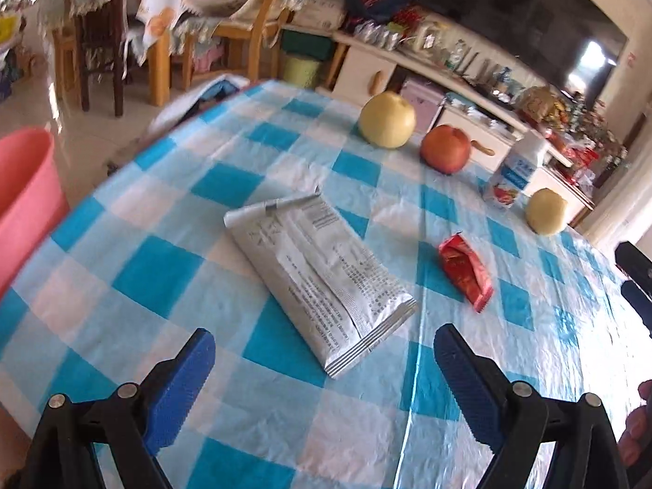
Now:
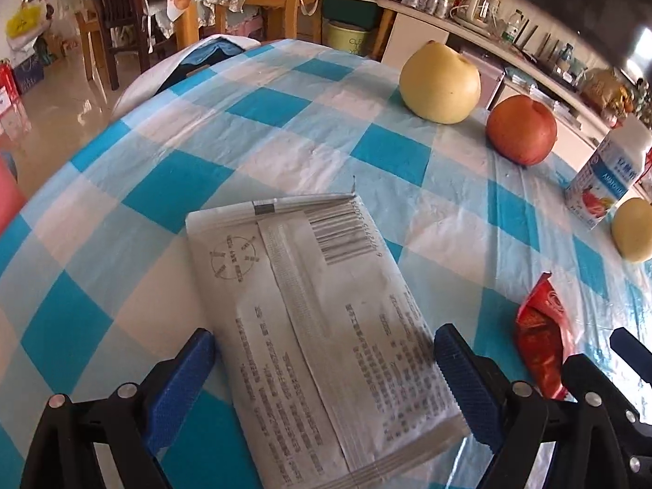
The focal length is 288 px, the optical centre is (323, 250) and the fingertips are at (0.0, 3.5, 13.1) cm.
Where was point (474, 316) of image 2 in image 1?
[414, 256]
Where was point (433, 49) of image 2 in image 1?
[382, 98]
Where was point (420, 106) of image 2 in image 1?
[373, 136]
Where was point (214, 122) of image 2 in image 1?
[241, 145]
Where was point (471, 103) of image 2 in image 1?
[408, 133]
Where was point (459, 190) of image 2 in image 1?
[401, 189]
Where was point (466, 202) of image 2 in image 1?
[406, 196]
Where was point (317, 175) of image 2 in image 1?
[314, 181]
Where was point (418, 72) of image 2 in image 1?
[371, 114]
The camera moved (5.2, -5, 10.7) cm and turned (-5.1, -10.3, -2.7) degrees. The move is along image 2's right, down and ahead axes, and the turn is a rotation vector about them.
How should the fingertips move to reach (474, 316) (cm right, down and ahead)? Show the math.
In image 1: (414, 256)
Lens distortion: too large to triangulate
Depth ≈ 14.1 cm
Right of the camera ≈ 8.4 cm
Down from the camera ≈ 3.7 cm
Offset = (right, down, depth) − fingertips = (8.4, 3.7, 14.1) − (0.0, 3.5, 13.1) = (8.4, 0.2, 1.0) cm
Would the fingertips close on that exact spot? no
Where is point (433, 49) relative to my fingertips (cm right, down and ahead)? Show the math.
In image 1: (382, 98)
Lens distortion: too large to triangulate
Depth ≈ 19.7 cm
Right of the camera ≈ 9.8 cm
Down from the camera ≈ -18.0 cm
Offset = (right, down, depth) − fingertips = (9.8, -18.0, 19.7) − (0.0, 3.5, 13.1) = (9.8, -21.5, 6.6) cm
Would the fingertips close on that exact spot? no
